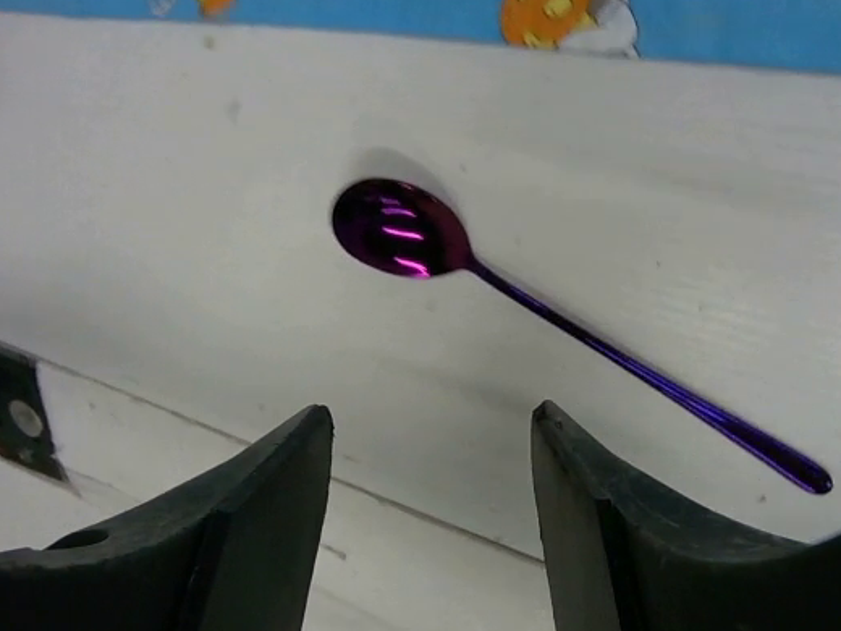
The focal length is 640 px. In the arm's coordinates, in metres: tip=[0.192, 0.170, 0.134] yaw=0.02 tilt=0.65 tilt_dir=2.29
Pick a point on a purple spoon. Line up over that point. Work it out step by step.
Purple spoon: at (595, 348)
Going straight down, the gripper lands at: (569, 278)
Gap right in the image ≈ 0.012 m
Gap up in the image ≈ -0.026 m
Image right, in the arm's axes = (cos(yaw), sin(yaw)) = (cos(0.02), sin(0.02)) = (1.000, 0.020)
Image up, in the arm's axes = (-sin(yaw), cos(yaw)) = (-0.020, 1.000)
Move = gap right × image right + gap up × image up = 0.012 × (1.000, 0.020) + (-0.026) × (-0.020, 1.000) = (0.013, -0.026) m
Goal = tip + move = (0.192, 0.170) + (0.013, -0.026) = (0.205, 0.144) m
Length of the move = √(0.013² + (-0.026)²) = 0.029 m
Lined up before moving (within 0.02 m)? 0.029 ≥ 0.02, so no
